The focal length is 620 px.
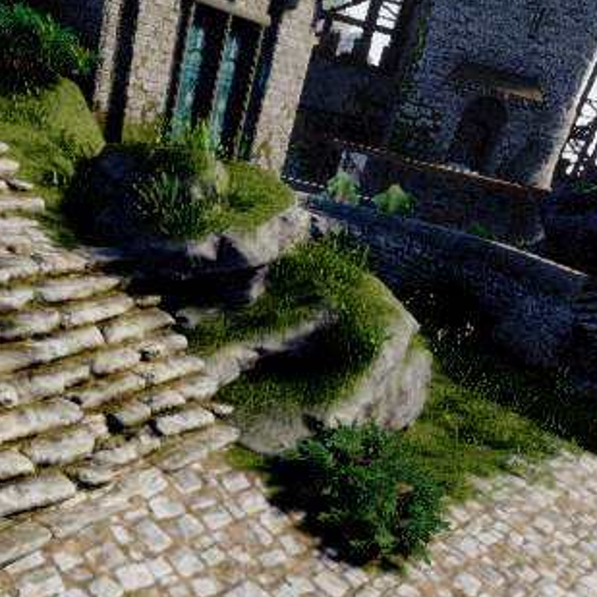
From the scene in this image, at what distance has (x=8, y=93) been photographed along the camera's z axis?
34.7 ft

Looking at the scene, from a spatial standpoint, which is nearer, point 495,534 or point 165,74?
point 495,534

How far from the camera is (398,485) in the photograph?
315 inches

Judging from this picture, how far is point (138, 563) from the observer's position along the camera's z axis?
547 centimetres

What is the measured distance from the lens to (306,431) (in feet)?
26.9

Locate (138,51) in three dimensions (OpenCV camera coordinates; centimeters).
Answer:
(-315, -462, 1232)

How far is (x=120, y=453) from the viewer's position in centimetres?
643

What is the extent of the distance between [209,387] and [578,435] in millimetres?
9710

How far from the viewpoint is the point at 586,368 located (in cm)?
1825

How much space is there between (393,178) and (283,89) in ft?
76.5

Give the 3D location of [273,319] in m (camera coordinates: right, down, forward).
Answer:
(-0.41, 0.37, 9.16)

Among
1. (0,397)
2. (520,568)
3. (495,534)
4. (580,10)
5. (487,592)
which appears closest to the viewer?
(0,397)

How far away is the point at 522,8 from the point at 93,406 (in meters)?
39.1

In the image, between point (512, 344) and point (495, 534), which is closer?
point (495, 534)

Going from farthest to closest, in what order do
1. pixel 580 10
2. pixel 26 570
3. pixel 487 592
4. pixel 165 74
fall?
pixel 580 10 → pixel 165 74 → pixel 487 592 → pixel 26 570

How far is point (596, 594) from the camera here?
26.3 ft

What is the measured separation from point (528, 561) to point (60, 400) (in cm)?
640

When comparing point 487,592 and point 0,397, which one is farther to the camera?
point 487,592

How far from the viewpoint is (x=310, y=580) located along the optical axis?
20.6ft

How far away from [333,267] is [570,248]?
50.6ft

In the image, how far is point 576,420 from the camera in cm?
1519

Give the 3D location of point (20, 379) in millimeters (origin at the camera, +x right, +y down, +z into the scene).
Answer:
(-2981, 876, 6213)

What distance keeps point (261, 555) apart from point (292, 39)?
1245 centimetres
